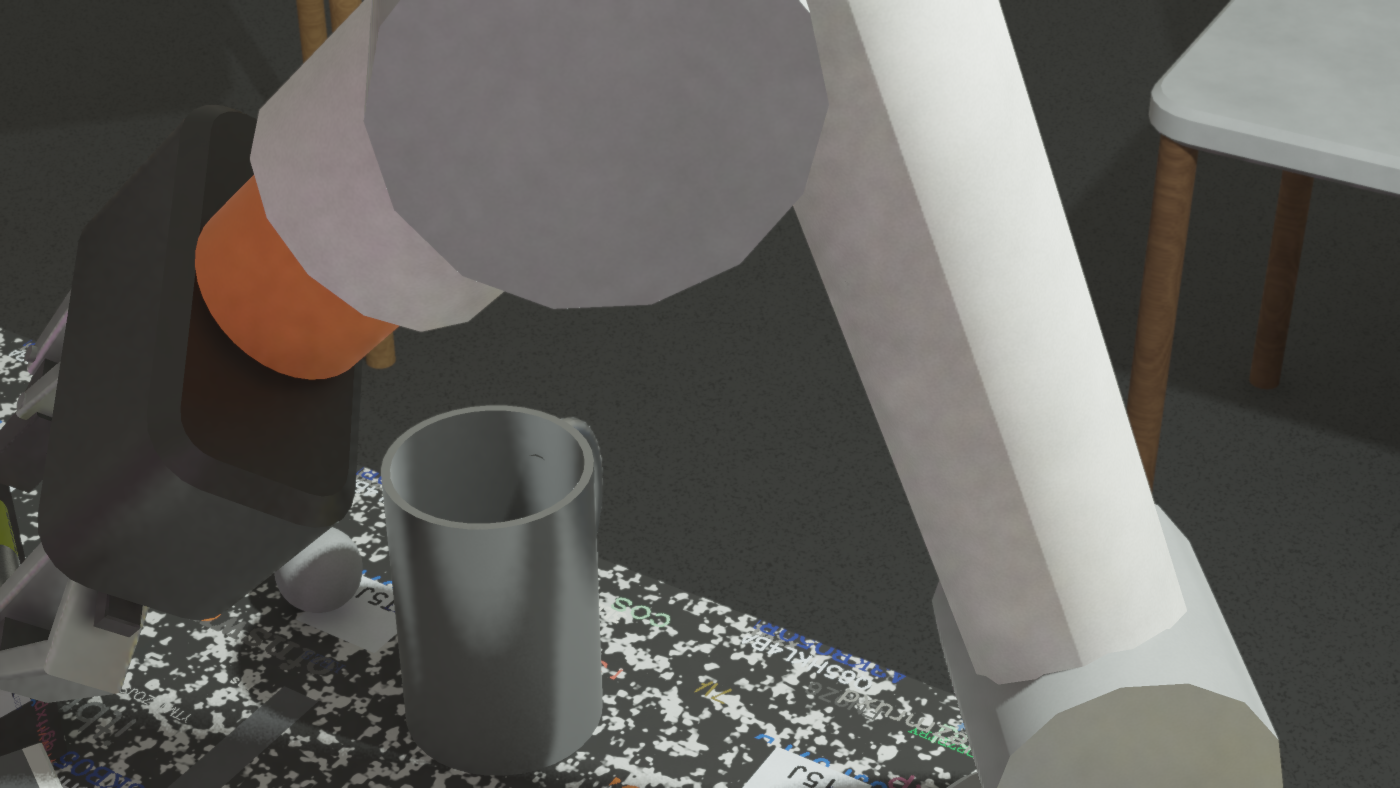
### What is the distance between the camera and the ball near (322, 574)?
81.2 centimeters

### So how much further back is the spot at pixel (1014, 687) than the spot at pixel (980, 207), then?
9.0 centimeters

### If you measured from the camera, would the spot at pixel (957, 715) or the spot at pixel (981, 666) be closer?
the spot at pixel (981, 666)

